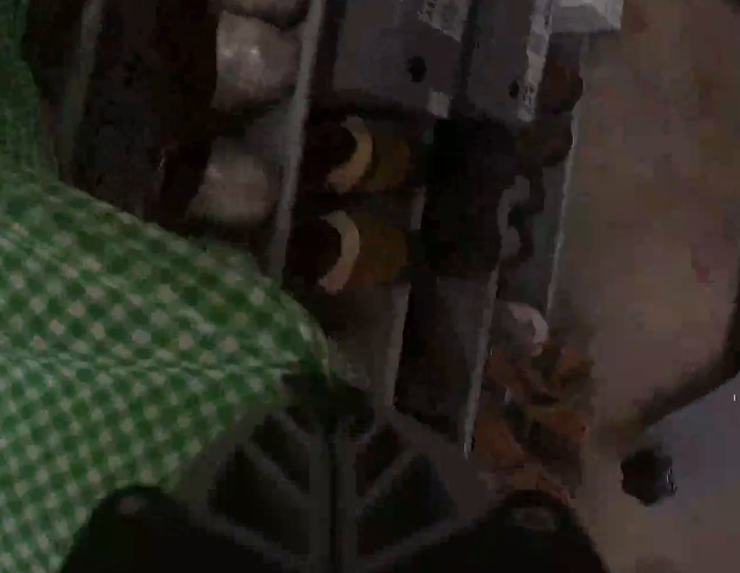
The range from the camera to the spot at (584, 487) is 78.2 cm.
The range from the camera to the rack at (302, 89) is 42.8 cm.
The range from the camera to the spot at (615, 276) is 76.9 cm.
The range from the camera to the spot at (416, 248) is 53.7 cm.
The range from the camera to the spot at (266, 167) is 42.9 cm.
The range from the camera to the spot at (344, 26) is 45.7 cm.
